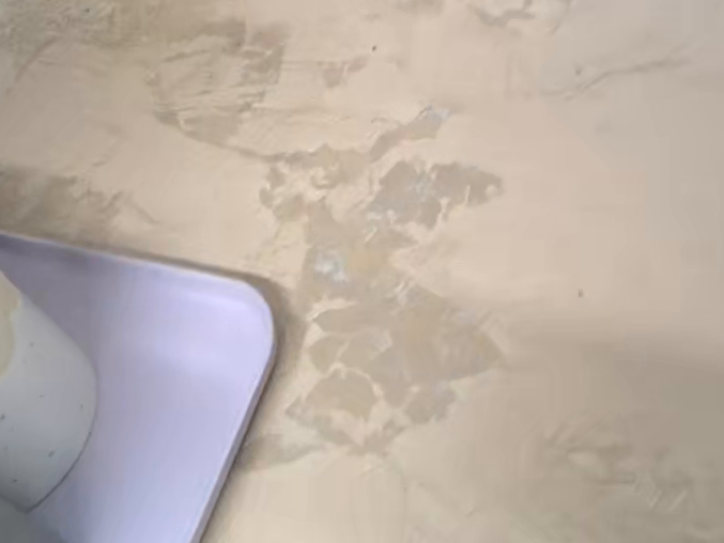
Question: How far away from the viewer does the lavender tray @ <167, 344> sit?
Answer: 0.343 m

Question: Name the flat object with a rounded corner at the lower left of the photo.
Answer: A pale purple tray

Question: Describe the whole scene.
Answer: A beige surface with patchy, greyish-brown marks fills most of the view. At the lower left, part of a light purple tray is visible, with a whitish, rounded object with small dark specks on it at the photo's edge.

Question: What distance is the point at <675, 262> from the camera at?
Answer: 0.307 m

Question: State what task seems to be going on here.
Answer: No clear task can be made out, as the view only shows part of a tray holding a whitish object on a beige surface.

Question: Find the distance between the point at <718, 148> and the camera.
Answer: 0.332 m

